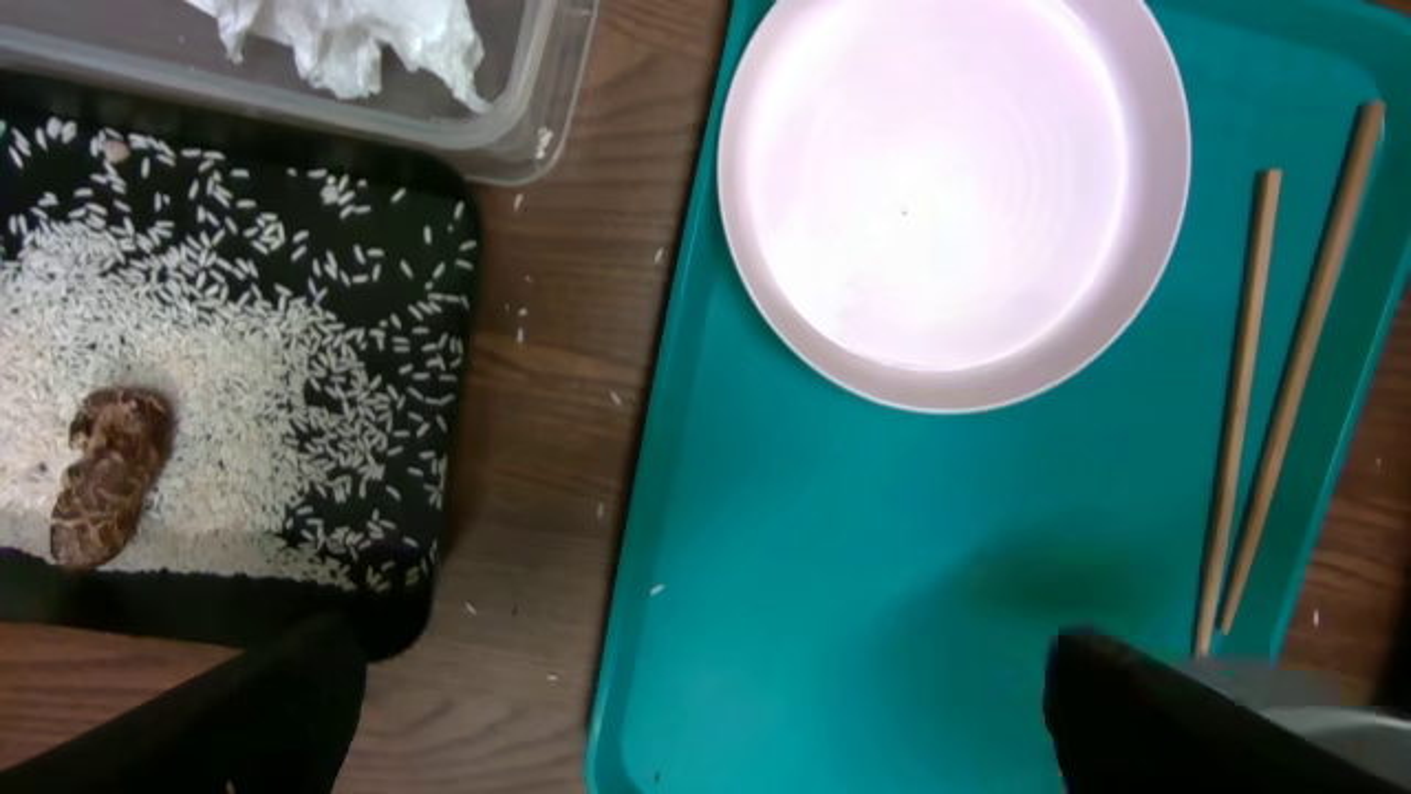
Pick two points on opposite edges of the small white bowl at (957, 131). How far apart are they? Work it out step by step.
True size ≈ 18.5 cm
Edge pixels: (722, 206), (1185, 206)
Size in pixels = 1185 - 722 = 463 px
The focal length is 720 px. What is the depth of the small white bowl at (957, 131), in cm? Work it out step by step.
Depth = focal length × true size / size in pixels = 720 × 18.5 / 463 = 28.8 cm
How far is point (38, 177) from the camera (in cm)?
26.4
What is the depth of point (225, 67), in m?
0.266
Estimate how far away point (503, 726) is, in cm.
31.6
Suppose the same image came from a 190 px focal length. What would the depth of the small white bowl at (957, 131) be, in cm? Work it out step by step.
Depth = focal length × true size / size in pixels = 190 × 18.5 / 463 = 7.6 cm
